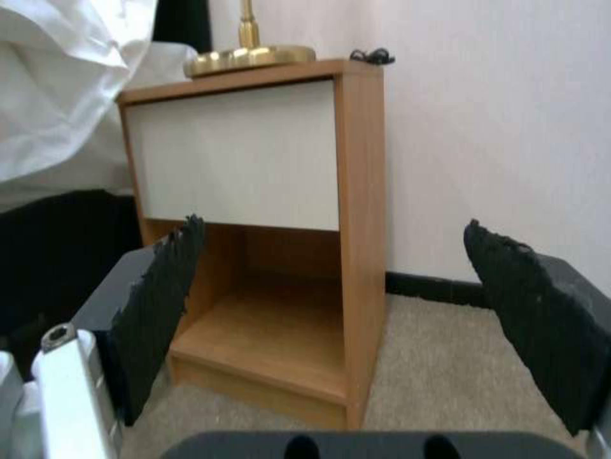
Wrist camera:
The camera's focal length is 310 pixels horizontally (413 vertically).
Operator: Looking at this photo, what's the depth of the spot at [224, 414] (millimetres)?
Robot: 548 mm
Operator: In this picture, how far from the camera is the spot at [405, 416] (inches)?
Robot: 20.4 in
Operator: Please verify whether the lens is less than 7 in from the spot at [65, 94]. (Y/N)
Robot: N
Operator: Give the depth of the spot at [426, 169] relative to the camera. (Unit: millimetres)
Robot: 693 mm
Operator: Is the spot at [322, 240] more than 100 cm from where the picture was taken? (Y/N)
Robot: N
